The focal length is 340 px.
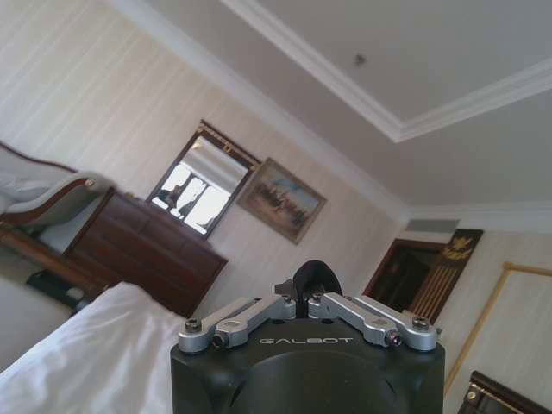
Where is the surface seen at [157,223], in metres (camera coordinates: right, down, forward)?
(-0.989, 0.104, 2.804)

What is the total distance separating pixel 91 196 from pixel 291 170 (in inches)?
74.16

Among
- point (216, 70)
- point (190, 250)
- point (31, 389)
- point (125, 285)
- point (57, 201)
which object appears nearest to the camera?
point (31, 389)

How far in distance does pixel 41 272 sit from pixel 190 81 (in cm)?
211.2

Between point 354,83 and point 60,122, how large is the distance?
2.582 meters

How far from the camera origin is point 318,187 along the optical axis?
3660 mm

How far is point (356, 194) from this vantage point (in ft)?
12.394

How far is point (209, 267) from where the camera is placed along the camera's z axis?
2.906 m

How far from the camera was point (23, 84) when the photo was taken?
9.683ft

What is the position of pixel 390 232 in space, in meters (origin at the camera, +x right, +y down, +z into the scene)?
(1.289, 0.242, 3.882)

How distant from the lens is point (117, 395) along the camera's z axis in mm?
708

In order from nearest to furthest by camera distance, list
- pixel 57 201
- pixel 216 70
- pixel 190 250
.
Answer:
pixel 57 201 → pixel 190 250 → pixel 216 70

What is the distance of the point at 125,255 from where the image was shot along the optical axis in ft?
8.973

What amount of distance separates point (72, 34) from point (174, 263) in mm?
2284

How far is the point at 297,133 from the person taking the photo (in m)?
3.575

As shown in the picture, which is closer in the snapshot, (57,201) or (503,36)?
(503,36)

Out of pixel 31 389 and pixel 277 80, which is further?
pixel 277 80

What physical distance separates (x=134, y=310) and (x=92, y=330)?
0.328 meters

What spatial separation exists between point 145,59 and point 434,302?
11.093 ft

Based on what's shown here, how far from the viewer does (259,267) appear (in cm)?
348.1

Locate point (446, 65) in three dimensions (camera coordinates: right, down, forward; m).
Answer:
(1.008, -0.872, 2.015)

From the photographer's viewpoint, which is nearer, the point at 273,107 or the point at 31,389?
the point at 31,389

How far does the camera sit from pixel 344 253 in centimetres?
372.6
